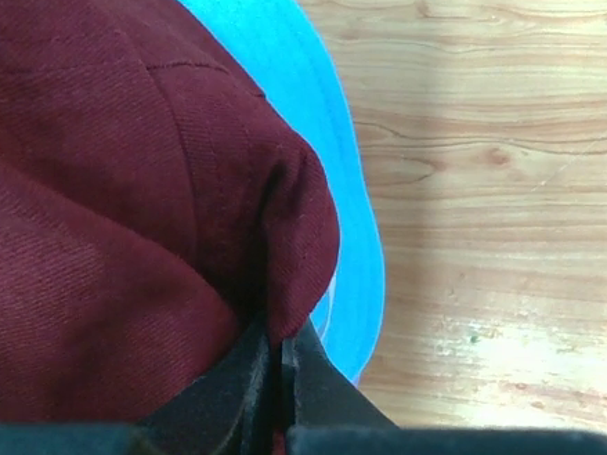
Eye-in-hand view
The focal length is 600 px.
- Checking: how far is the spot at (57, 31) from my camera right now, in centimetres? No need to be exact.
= 12
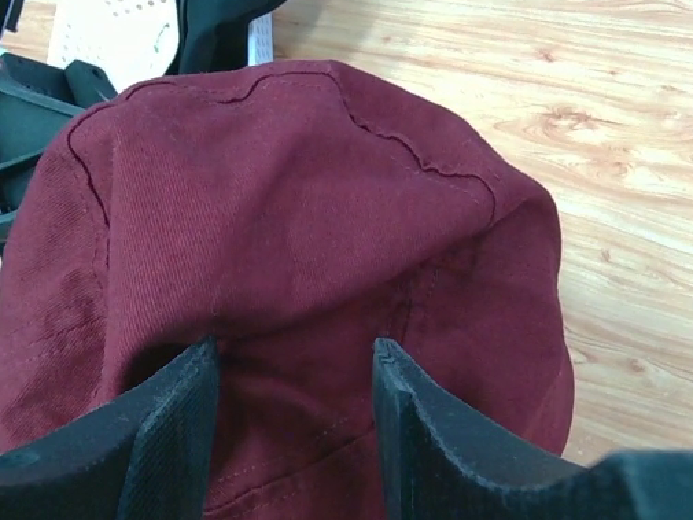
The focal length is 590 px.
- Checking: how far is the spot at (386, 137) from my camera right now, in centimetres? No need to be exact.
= 17
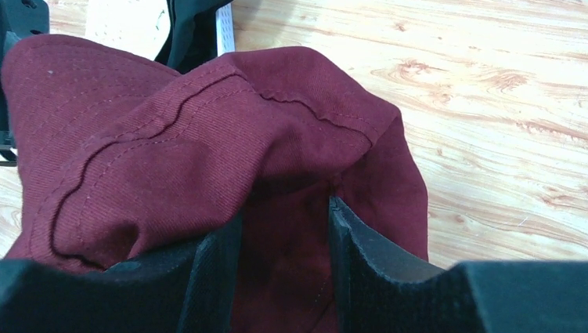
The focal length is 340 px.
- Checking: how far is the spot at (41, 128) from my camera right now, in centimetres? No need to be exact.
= 12
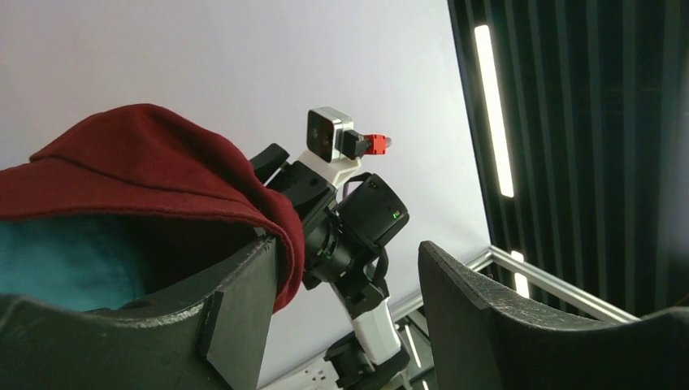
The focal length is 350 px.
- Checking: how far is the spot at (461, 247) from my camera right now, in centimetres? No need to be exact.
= 102
